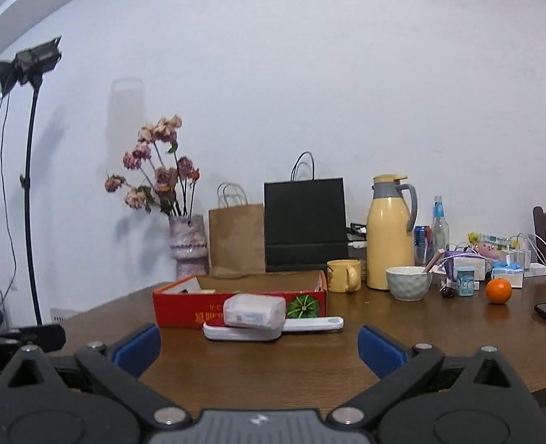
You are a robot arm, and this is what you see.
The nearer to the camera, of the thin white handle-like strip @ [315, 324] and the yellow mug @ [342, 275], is the thin white handle-like strip.
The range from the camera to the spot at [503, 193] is 91.3 centimetres.
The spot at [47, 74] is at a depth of 127.6 centimetres.
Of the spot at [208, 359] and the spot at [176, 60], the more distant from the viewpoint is the spot at [176, 60].
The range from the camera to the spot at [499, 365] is 6.3 centimetres.
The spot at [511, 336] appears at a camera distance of 35.2 centimetres.
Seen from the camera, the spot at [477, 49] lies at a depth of 92.3 centimetres.
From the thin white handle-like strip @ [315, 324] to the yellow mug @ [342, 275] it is 32.1 centimetres.
